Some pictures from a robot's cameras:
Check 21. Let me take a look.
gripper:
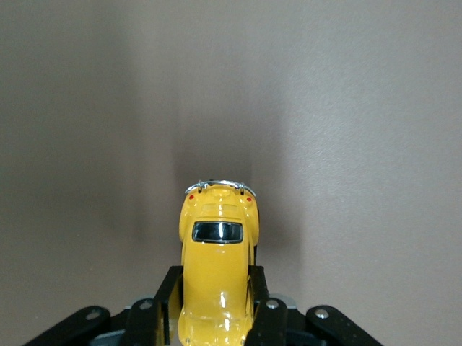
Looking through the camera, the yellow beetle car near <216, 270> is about 140 mm away.
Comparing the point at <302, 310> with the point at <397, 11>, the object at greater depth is the point at <302, 310>.
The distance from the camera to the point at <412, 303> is 183 mm.
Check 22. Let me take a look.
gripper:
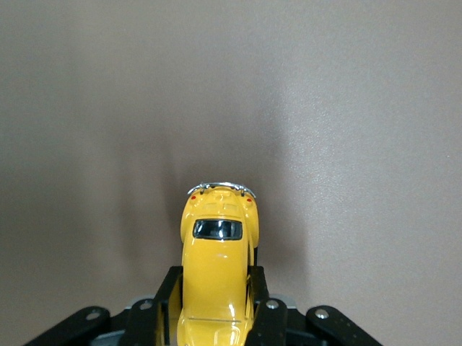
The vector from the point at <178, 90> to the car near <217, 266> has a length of 108 mm.
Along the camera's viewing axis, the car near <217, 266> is 141 mm out.
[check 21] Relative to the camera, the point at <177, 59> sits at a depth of 183 mm.
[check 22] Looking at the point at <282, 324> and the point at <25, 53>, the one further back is the point at <25, 53>.
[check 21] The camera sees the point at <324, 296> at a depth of 189 mm.
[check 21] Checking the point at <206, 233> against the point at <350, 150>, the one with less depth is the point at <206, 233>.
